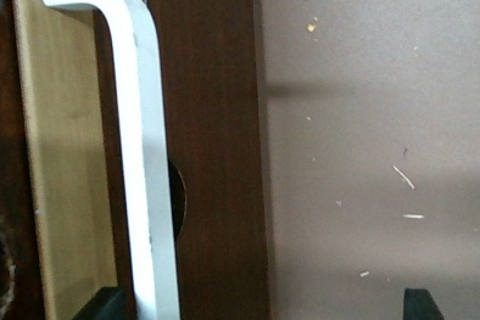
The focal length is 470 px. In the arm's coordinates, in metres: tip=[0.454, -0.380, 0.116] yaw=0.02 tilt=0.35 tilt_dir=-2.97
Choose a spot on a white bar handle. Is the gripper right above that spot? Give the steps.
White bar handle: pixel (148, 191)
Where the gripper would land: (350, 198)
Gap right in the image ≈ -0.022 m
Gap up in the image ≈ 0.045 m
Image right, in the arm's axes = (cos(yaw), sin(yaw)) = (cos(0.02), sin(0.02)) = (1.000, 0.020)
Image up, in the arm's axes = (-sin(yaw), cos(yaw)) = (-0.020, 1.000)
Move = gap right × image right + gap up × image up = -0.022 × (1.000, 0.020) + 0.045 × (-0.020, 1.000) = (-0.023, 0.045) m
New position = tip + move = (0.454, -0.380) + (-0.023, 0.045) = (0.431, -0.335) m
Distance to move = √((-0.023)² + 0.045²) = 0.051 m
Lined up (within 0.02 m)? 0.051 ≥ 0.02, so no
